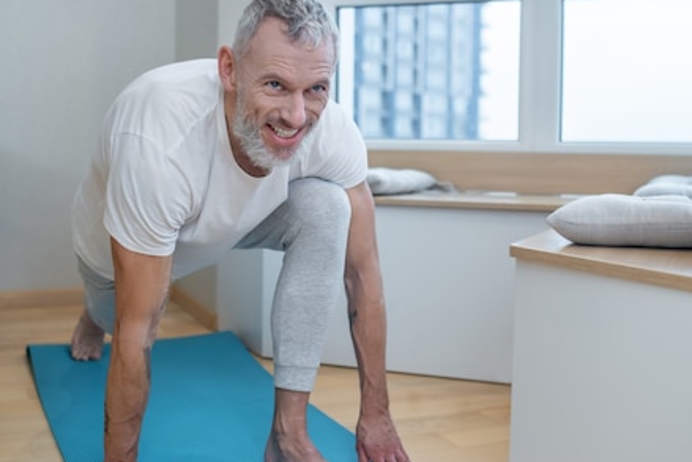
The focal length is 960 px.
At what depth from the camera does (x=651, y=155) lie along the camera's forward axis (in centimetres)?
273

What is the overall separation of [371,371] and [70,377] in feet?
3.36

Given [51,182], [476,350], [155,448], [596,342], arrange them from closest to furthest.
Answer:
[596,342] < [155,448] < [476,350] < [51,182]

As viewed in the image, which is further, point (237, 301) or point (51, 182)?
point (51, 182)

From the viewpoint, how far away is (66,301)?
12.2 feet

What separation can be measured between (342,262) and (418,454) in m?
0.45

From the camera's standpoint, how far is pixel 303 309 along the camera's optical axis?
1.91 meters

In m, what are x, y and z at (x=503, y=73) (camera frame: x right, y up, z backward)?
(0.49, 0.49, -2.98)

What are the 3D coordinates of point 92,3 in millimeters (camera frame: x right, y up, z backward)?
(-959, 858, -3628)

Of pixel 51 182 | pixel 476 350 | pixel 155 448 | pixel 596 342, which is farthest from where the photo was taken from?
pixel 51 182

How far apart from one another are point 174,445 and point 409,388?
29.2 inches

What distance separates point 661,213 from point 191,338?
1823 millimetres

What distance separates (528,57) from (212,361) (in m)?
1.31

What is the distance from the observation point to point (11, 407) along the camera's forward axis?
2.37 m

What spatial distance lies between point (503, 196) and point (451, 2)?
26.1 inches

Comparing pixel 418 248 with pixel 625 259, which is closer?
pixel 625 259

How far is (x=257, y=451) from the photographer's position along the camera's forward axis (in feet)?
6.68

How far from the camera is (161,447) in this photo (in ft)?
6.76

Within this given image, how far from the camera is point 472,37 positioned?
301 cm

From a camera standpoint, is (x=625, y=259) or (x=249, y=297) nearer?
(x=625, y=259)

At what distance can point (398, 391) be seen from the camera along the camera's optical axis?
255 centimetres

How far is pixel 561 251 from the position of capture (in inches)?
60.1

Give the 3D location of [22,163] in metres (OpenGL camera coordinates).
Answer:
(-1.20, 0.25, -3.60)
